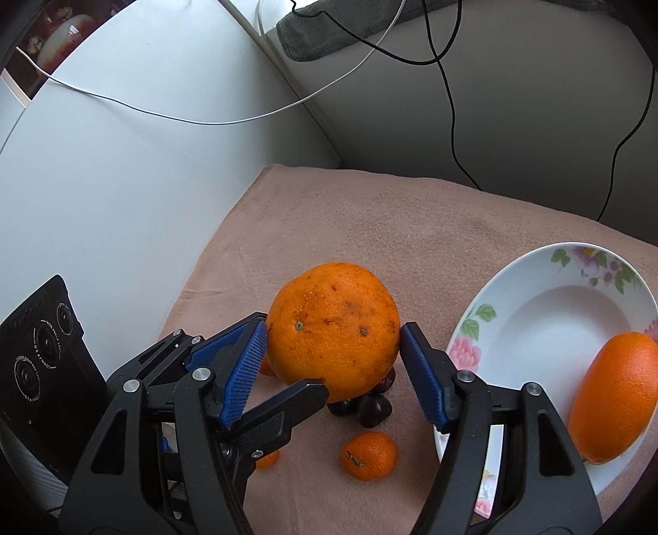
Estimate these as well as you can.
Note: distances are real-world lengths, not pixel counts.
[INFO] straight-line distance the spot at (318,245) to the spot at (326,371): 6.5 inches
[INFO] lens-to-spot at (326,371) distance: 4.0 inches
[INFO] the spot at (237,186) to the spot at (225,153) dist: 2.3 inches
